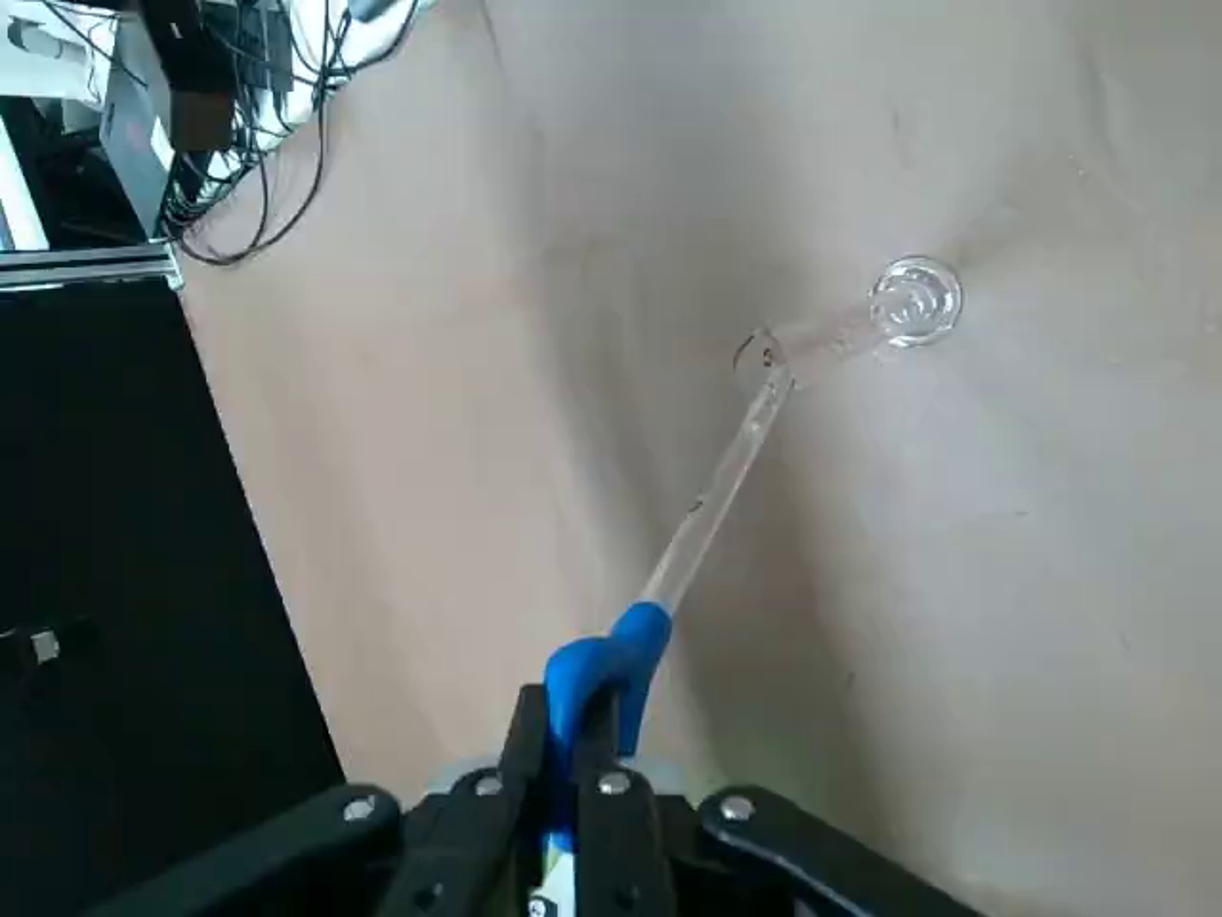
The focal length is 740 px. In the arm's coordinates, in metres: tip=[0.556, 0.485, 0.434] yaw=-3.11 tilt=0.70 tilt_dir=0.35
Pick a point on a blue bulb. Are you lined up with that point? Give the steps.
Blue bulb: pixel (598, 669)
Going straight down, the gripper lands at: (1023, 375)
Gap right in the image ~ 0.005 m (measured in the arm's xy plane; from this camera angle, the point appears left of the landing spot)
Gap up in the image ~ 0.013 m (measured in the arm's xy plane; from this camera angle, the point appears below the landing spot)
Image right, in the arm's axes = (cos(yaw), sin(yaw)) = (cos(-3.11), sin(-3.11)) = (-1.000, -0.032)
Image up, in the arm's axes = (-sin(yaw), cos(yaw)) = (0.032, -1.000)
Move = gap right * image right + gap up * image up = 0.005 * (-1.000, -0.032) + 0.013 * (0.032, -1.000) = (-0.005, -0.013) m
New position = tip + move = (0.556, 0.485) + (-0.005, -0.013) = (0.551, 0.472) m
Length of the move = sqrt((-0.005)**2 + (-0.013)**2) = 0.014 m
Lined up (within 0.02 m)? 0.014 < 0.02, so yes
